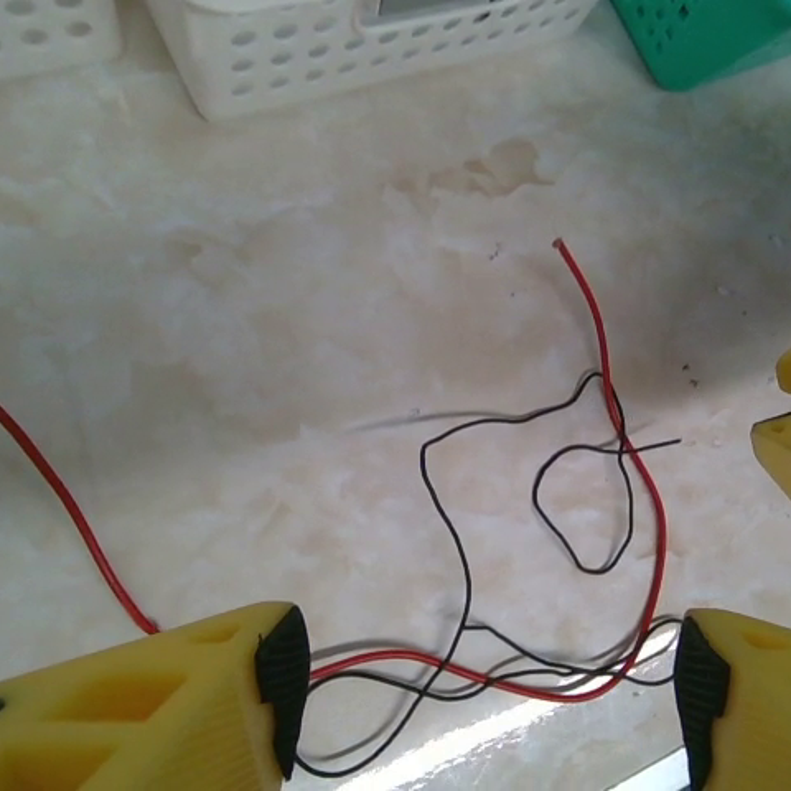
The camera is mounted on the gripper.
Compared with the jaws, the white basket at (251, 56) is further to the left in the image.
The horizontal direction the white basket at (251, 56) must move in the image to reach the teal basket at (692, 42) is right.
